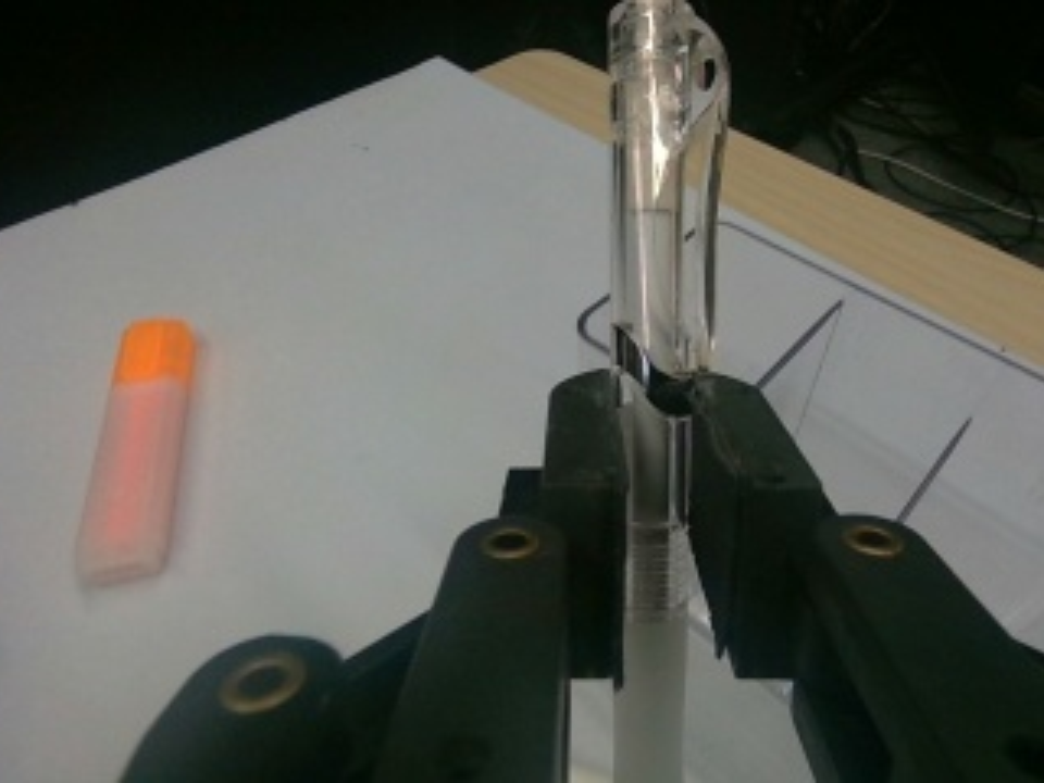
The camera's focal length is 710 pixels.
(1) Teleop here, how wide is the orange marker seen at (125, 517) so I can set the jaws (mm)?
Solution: 28 mm.
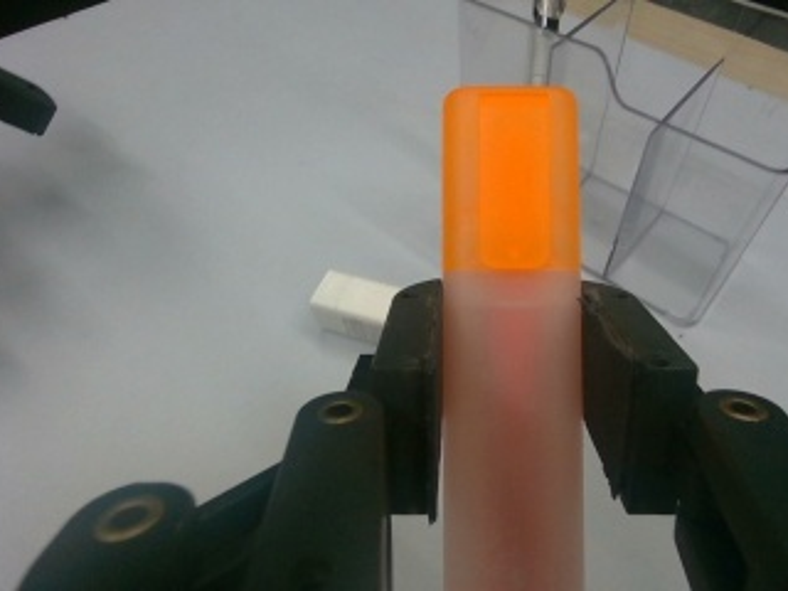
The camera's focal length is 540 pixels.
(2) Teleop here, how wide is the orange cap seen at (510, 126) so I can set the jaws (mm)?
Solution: 22 mm.
